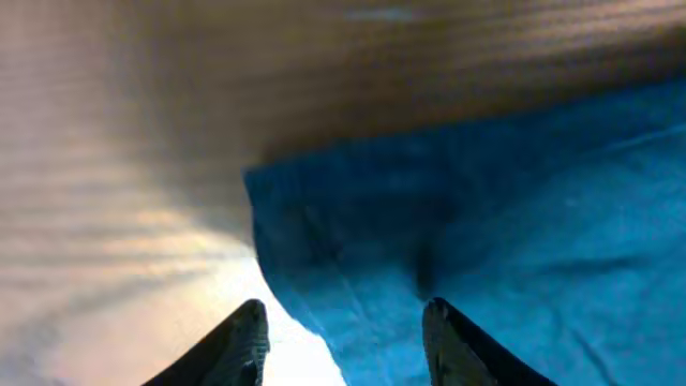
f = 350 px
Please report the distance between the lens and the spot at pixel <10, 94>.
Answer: roughly 96 millimetres
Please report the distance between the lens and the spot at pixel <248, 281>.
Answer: roughly 117 millimetres
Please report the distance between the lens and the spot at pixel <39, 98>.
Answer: roughly 96 millimetres
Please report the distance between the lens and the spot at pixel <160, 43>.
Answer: roughly 90 millimetres
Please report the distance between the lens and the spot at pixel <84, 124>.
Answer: roughly 99 millimetres
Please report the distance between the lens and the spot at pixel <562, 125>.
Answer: roughly 93 millimetres
